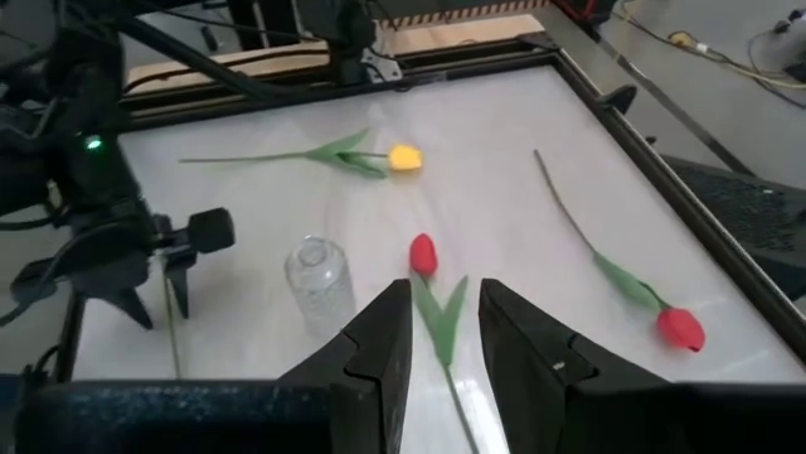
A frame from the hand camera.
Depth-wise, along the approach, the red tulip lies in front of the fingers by 32.1 cm.
